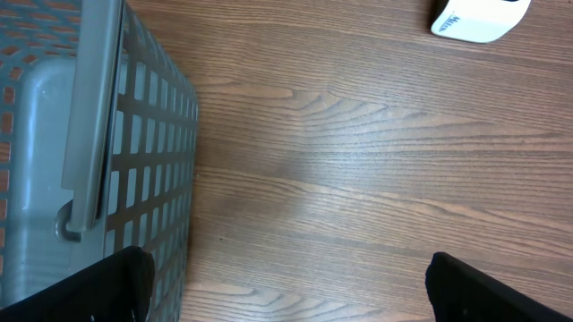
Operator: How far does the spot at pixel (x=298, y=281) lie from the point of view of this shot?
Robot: 41.7cm.
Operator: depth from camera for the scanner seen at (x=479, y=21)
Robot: 35.0cm.
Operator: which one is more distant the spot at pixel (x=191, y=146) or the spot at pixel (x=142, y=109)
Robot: The spot at pixel (x=191, y=146).
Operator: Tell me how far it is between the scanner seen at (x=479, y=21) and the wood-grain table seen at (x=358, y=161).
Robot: 22.5cm.
